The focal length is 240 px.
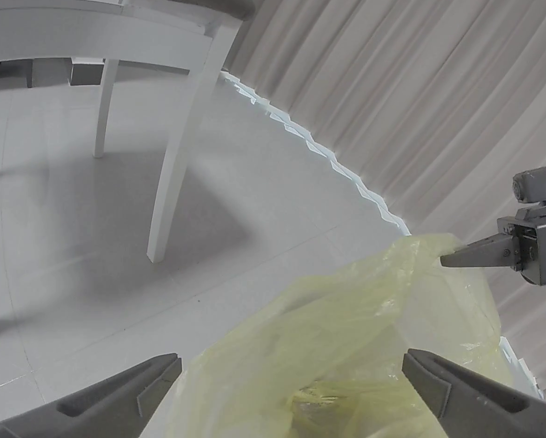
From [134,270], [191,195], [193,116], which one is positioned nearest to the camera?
[193,116]

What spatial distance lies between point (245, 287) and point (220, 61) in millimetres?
417

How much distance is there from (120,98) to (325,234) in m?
0.989

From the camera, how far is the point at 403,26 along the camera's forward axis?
3.353ft

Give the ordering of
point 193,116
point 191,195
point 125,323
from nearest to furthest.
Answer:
point 193,116 → point 125,323 → point 191,195

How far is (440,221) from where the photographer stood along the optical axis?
3.646 feet

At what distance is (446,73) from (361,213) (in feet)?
2.888

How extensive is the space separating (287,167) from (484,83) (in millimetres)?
1089

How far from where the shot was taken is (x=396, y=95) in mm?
1151

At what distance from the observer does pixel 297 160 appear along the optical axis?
3.877 feet

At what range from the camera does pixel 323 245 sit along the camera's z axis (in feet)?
2.479

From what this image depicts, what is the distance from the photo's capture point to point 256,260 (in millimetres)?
576

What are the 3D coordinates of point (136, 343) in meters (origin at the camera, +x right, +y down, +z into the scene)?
(-0.220, 0.193, 0.324)

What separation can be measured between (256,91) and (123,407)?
1931 mm

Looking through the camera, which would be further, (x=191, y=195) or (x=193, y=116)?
(x=191, y=195)

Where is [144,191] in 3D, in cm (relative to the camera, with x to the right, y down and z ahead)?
(-32.3, -7.3, 57.0)

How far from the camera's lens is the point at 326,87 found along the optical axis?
141.0 centimetres

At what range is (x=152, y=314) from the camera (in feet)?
1.220

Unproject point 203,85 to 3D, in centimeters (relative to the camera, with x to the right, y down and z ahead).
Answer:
(-8.3, -15.7, 26.1)

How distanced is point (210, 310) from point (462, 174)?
1.283 metres

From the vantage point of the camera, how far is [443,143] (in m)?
1.047

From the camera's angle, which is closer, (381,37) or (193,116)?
(193,116)

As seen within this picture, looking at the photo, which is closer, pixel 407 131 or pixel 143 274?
pixel 143 274
